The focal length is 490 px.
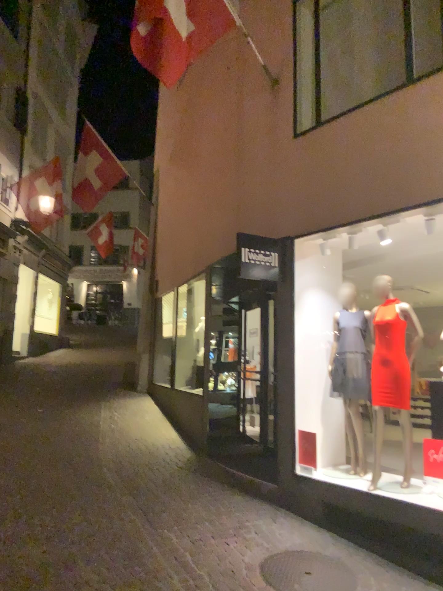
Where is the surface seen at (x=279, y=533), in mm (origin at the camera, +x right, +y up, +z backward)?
(499, -2079, -4176)

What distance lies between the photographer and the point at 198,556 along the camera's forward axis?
369 centimetres

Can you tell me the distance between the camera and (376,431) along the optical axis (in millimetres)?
4375

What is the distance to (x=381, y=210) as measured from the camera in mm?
4355

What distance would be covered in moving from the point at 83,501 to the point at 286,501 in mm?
1931

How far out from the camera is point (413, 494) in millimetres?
3938

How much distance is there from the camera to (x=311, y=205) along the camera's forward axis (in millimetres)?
4988

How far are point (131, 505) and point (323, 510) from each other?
1742mm

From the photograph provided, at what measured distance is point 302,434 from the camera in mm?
4855

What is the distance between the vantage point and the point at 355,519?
4188 millimetres

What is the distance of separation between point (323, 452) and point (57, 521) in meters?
2.53

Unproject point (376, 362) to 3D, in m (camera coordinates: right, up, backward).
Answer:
(1.40, -0.66, -4.43)

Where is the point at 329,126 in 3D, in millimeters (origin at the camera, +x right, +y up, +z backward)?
(1090, 1615, -4887)

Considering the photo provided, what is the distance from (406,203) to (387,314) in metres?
1.00

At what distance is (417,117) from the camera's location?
13.5ft

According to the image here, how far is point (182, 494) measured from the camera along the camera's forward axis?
16.0ft
